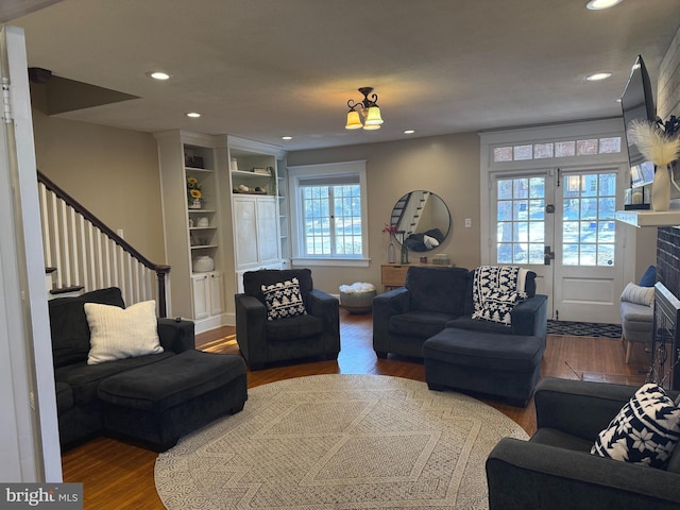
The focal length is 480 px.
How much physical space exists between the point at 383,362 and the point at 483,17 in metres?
3.00

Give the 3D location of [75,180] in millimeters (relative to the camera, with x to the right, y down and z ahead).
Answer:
(-2672, -758, 4832)

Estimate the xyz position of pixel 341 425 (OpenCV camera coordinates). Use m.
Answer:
(0.01, 1.11, 3.12)

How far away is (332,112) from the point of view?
4574 mm

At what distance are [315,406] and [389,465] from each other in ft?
3.15

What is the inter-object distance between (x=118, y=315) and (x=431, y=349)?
2307 millimetres

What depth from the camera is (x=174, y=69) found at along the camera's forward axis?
3.13 metres

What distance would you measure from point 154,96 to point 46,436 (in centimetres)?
318

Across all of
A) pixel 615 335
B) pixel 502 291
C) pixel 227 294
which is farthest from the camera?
pixel 227 294

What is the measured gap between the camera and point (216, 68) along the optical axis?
3.12 metres

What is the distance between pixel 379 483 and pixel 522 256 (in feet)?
13.9

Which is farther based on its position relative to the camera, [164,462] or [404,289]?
[404,289]

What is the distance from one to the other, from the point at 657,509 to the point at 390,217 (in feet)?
18.1

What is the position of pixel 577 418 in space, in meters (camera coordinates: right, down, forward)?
(1.02, 0.70, 2.06)

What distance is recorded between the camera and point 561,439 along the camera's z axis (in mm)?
2018

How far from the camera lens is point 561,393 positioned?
211 centimetres

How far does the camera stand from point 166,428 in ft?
9.23

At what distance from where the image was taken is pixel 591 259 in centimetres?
561

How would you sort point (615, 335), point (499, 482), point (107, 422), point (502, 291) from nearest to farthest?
point (499, 482), point (107, 422), point (502, 291), point (615, 335)

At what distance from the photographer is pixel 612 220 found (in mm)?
5480

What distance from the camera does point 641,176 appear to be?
9.76ft

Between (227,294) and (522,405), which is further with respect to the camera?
(227,294)

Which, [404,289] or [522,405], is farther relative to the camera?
[404,289]
